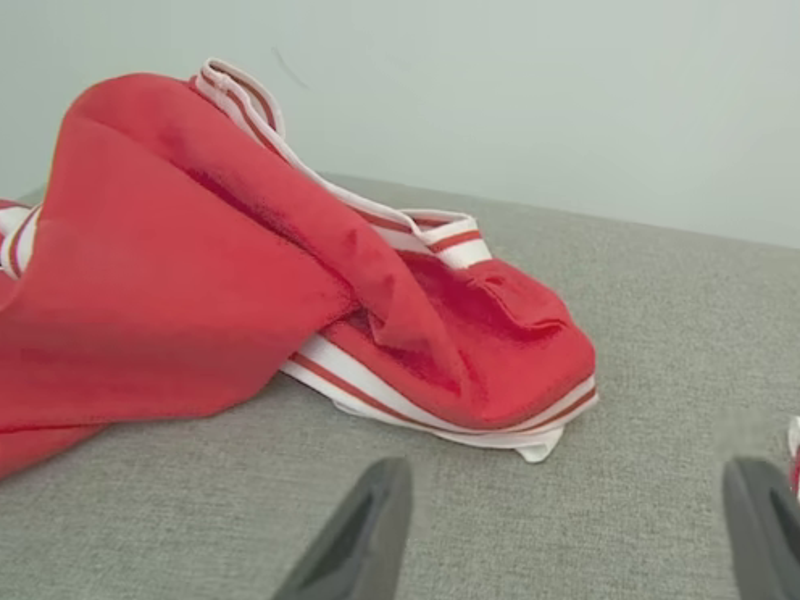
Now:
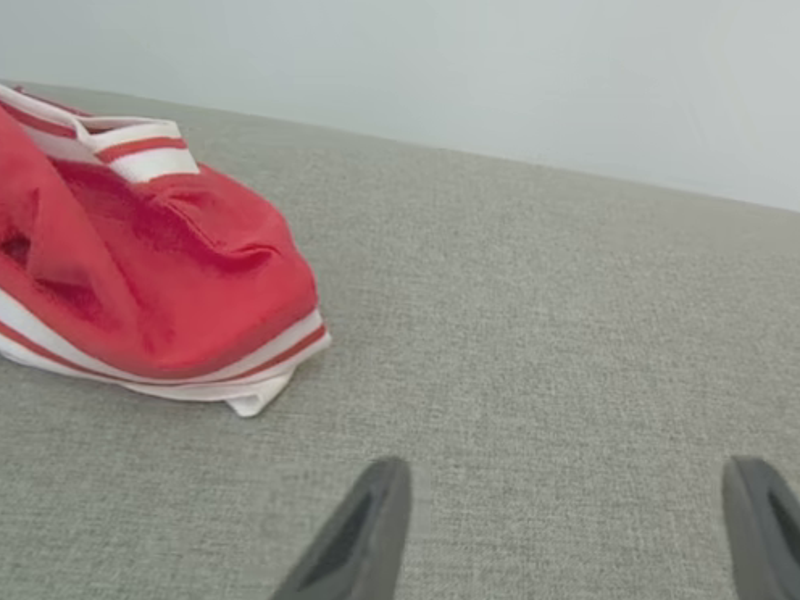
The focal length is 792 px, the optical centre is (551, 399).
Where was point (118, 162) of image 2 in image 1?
[444, 252]
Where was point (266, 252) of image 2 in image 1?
[557, 325]
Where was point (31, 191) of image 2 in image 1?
[385, 276]
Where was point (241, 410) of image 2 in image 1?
[528, 457]
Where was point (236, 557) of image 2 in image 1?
[544, 580]
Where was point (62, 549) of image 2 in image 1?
[408, 566]
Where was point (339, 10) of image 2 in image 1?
[528, 96]
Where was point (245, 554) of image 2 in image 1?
[551, 577]
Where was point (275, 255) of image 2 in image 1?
[563, 328]
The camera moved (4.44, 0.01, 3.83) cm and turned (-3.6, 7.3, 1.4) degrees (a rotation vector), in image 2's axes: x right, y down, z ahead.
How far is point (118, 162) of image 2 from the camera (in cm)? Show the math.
Match in image 1: (444, 252)
Lens distortion: small
Without the rotation = (444, 252) rotated by (3.6, -7.3, -1.4) degrees = (332, 199)
Shift in x = 332 - 118 = 214 px
Pixels from centre = 332 - 551 = -219 px
Depth = (focal length · move right - pixels from centre · move ahead) / shift = (792 · 4.44 - (-219) · 3.83) / 214 = (3516.48 - (-838.77)) / 214 = 4355.25 / 214 = 20.4 cm
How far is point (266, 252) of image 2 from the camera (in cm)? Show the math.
Match in image 1: (557, 325)
Lens distortion: small
Without the rotation = (557, 325) rotated by (3.6, -7.3, -1.4) degrees = (453, 275)
Shift in x = 453 - 266 = 187 px
Pixels from centre = 453 - 551 = -98 px
Depth = (focal length · move right - pixels from centre · move ahead) / shift = (792 · 4.44 - (-98) · 3.83) / 187 = (3516.48 - (-375.34)) / 187 = 3891.82 / 187 = 20.8 cm
